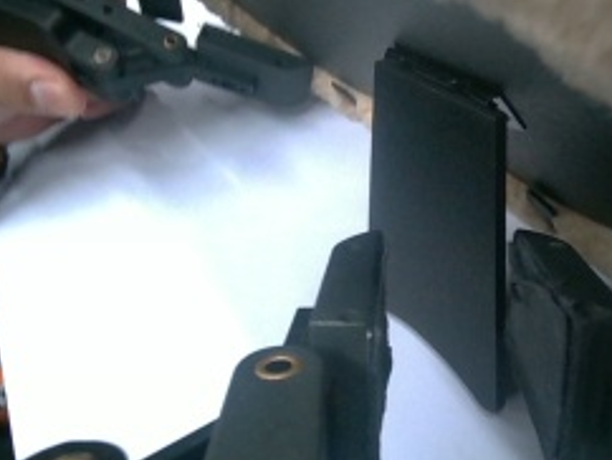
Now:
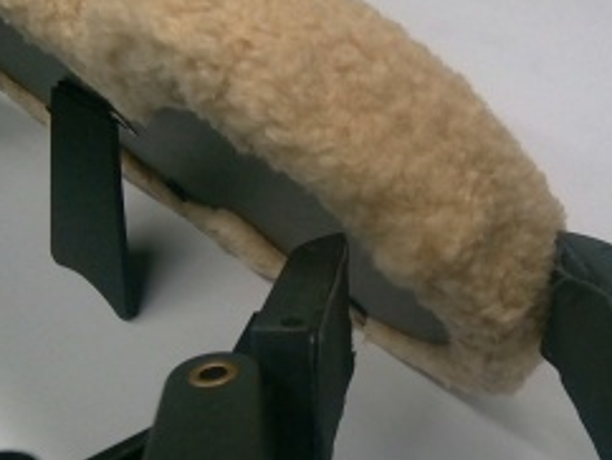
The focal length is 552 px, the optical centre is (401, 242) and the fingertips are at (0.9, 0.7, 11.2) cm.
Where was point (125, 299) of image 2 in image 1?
[496, 383]
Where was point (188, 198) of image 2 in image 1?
[565, 208]
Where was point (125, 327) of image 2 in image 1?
[487, 422]
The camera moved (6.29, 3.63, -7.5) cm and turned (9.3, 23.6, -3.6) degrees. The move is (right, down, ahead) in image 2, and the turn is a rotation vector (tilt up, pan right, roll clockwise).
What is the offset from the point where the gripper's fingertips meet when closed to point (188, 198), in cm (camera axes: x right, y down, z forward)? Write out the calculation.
In image 1: (565, 208)
Lens distortion: small
Without the rotation = (565, 208) rotated by (-9.3, -23.6, 3.6) degrees = (331, 302)
Disparity in x = 331 - 188 = 143 px
Pixels from centre = 331 - 401 = -70 px
Depth = (focal length × move right - pixels from centre × move ahead) / disparity = (552 × 6.29 - (-70) × (-7.5)) / 143 = (3472.08 - 525) / 143 = 2947.08 / 143 = 20.6 cm
Right of the camera = (x - centre x) × depth / focal length = (188 - 401) × 20.6 / 552 = -7.9 cm
Down from the camera = (y - centre y) × depth / focal length = (198 - 242) × 20.6 / 552 = -1.6 cm
Offset = (right, down, depth) - fingertips = (-7.9, -1.6, 20.6) - (0.9, 0.7, 11.2) = (-8.8, -2.3, 9.4) cm
Would the fingertips close on that exact spot? no
